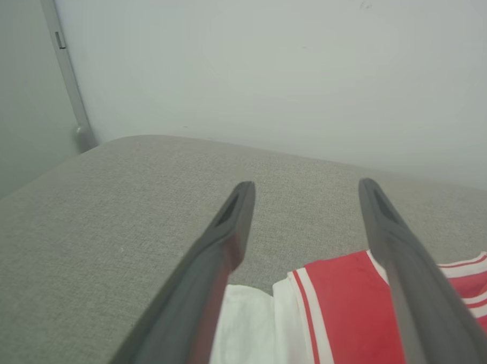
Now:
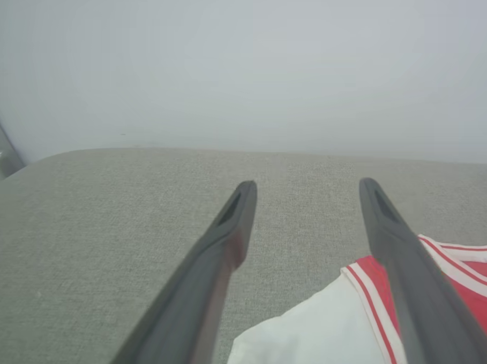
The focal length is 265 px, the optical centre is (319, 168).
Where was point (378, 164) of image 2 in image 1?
[424, 184]
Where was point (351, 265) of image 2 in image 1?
hidden
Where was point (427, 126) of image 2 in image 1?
[475, 154]
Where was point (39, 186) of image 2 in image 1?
[121, 159]
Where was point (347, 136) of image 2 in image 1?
[392, 153]
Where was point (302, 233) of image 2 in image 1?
[351, 235]
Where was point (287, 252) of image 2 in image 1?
[337, 249]
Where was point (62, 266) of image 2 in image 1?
[142, 230]
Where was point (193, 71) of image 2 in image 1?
[260, 77]
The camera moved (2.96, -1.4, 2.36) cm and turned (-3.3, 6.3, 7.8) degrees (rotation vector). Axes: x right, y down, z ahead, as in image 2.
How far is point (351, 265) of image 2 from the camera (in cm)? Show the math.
Same point in image 1: hidden, so can't triangulate
Depth by eye ≈ 24.6 cm
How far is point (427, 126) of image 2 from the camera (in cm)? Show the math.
Same point in image 1: (475, 154)
Lens distortion: small
With the camera's turn undone = (475, 154) rotated by (3.3, -6.3, -7.8) degrees = (435, 122)
Parallax in x = 435 − 427 = 8 px, too small to triangulate
Depth by eye ≈ 60.7 cm
